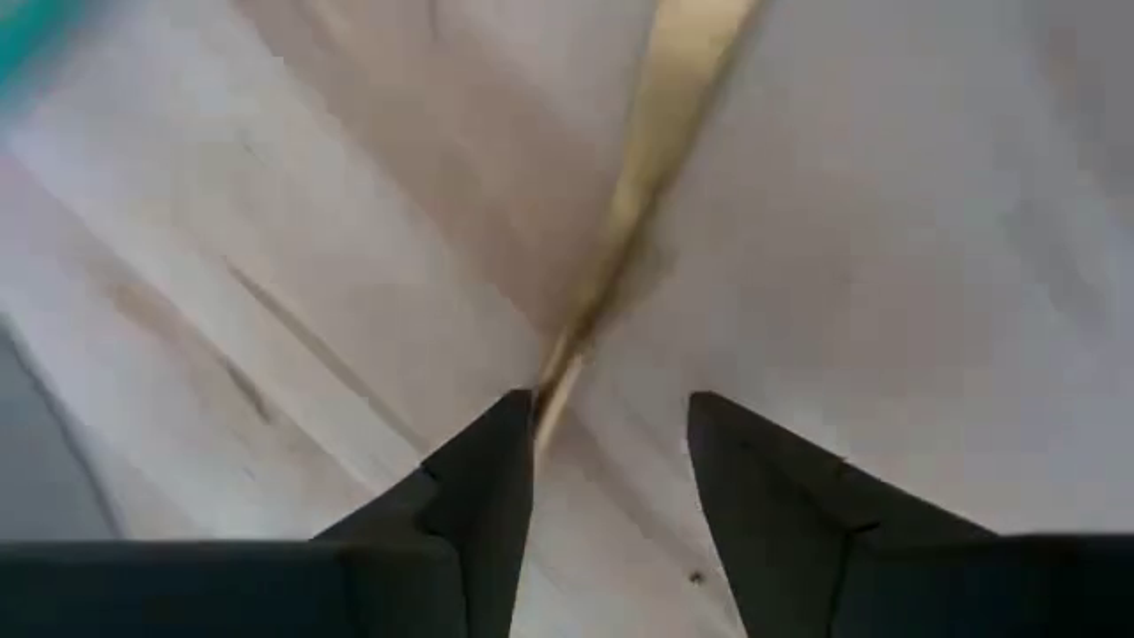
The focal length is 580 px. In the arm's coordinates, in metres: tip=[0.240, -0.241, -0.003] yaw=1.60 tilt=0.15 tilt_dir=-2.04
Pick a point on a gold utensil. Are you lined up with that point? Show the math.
Gold utensil: at (660, 132)
Spot straight below the gripper: (620, 407)
Gap right in the image ≈ 0.005 m
Gap up in the image ≈ 0.052 m
Image right, in the arm's axes = (cos(yaw), sin(yaw)) = (cos(1.60), sin(1.60)) = (-0.029, 1.000)
Image up, in the arm's axes = (-sin(yaw), cos(yaw)) = (-1.000, -0.029)
Move = gap right × image right + gap up × image up = 0.005 × (-0.029, 1.000) + 0.052 × (-1.000, -0.029) = (-0.052, 0.003) m
New position = tip + move = (0.240, -0.241) + (-0.052, 0.003) = (0.188, -0.238) m
Length of the move = √((-0.052)² + 0.003²) = 0.052 m
Lined up (within 0.02 m)? 0.052 ≥ 0.02, so no
